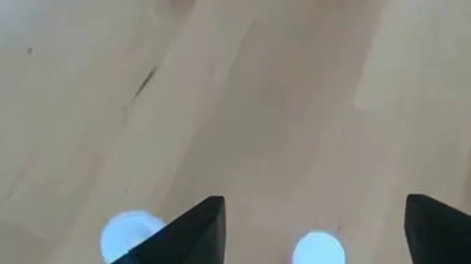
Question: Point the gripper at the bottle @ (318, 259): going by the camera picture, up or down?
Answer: down

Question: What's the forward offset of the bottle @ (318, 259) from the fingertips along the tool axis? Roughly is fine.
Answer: roughly 8 cm

